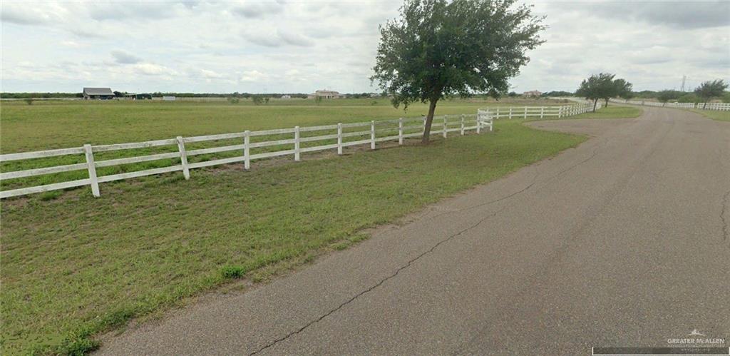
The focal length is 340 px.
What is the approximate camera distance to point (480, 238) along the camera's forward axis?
4.88 meters

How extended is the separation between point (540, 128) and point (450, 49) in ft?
42.4

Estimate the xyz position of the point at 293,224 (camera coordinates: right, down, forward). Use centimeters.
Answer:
(-115, 74, 549)

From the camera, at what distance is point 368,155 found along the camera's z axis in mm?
12266

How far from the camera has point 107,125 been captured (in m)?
21.2

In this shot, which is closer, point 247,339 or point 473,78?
point 247,339

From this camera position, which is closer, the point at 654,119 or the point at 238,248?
the point at 238,248

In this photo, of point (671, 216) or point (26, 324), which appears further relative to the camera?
point (671, 216)

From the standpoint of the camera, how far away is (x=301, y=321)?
303 centimetres

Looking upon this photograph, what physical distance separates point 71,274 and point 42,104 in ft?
224

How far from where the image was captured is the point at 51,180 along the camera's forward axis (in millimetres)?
7688

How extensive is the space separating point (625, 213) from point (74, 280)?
7969 millimetres

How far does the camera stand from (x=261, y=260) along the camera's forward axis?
13.7 feet

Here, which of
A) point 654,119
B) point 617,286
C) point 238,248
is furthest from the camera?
point 654,119

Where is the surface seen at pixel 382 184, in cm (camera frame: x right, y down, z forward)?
(42, 16, 828)

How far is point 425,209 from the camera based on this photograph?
21.0 feet

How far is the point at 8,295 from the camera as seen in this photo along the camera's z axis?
3.49 meters

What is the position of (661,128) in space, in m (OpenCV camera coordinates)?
(19.61, -3.30, 22.66)

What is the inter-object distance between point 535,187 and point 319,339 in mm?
6800

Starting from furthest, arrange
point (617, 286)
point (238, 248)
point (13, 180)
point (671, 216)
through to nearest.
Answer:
point (13, 180), point (671, 216), point (238, 248), point (617, 286)

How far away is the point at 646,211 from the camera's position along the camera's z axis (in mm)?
5980

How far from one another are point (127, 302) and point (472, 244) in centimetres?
401

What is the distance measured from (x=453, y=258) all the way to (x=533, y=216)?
238 cm
